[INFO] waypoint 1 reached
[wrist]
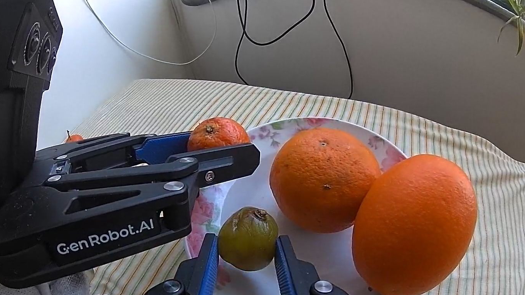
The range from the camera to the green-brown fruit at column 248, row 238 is 0.11 m.
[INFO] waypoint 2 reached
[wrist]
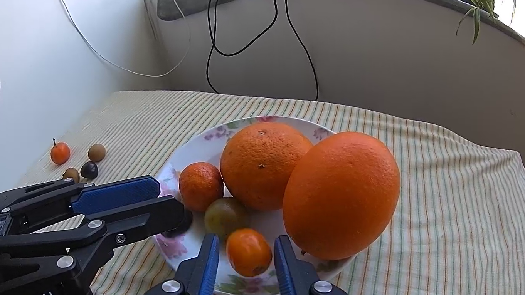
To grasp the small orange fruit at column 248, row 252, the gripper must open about 0.02 m.
